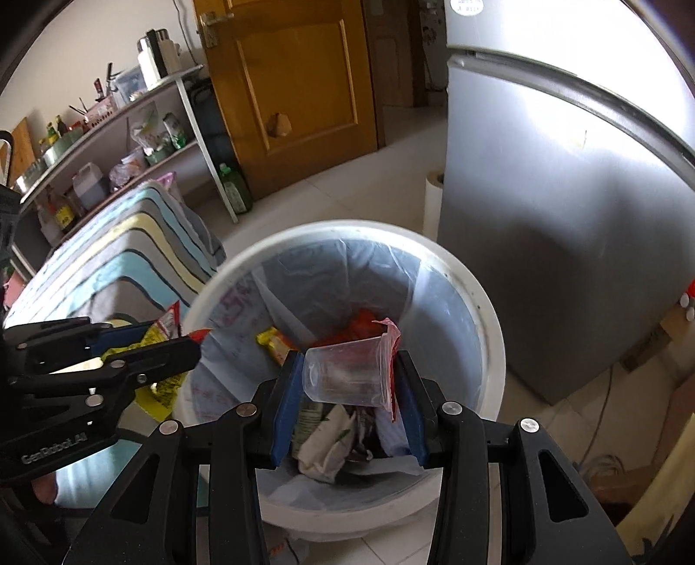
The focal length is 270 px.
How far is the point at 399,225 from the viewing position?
0.971 metres

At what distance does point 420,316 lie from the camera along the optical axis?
0.789 ft

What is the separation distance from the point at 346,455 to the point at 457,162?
473 millimetres

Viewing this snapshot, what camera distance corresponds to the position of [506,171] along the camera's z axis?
0.325 m

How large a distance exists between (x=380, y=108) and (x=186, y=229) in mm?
1343

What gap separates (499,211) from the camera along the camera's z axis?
382 mm

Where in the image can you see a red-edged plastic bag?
[393, 343]

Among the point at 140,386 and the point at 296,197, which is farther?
the point at 296,197

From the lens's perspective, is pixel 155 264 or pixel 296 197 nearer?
pixel 155 264

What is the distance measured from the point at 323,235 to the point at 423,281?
9.9 cm

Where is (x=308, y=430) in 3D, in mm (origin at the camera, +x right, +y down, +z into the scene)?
(-37, 139, 243)

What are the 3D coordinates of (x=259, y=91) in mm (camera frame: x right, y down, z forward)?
(-364, -849, 850)

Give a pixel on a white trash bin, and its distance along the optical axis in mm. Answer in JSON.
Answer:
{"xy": [491, 347], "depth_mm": 150}

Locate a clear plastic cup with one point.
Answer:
(347,378)

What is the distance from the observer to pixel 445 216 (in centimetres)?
51.4

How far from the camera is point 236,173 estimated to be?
1.038 m

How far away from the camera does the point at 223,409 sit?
0.193 metres

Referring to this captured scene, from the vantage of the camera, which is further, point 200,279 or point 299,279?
point 200,279

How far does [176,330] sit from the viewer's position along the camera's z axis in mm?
127

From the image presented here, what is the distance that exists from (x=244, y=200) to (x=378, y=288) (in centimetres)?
104.5
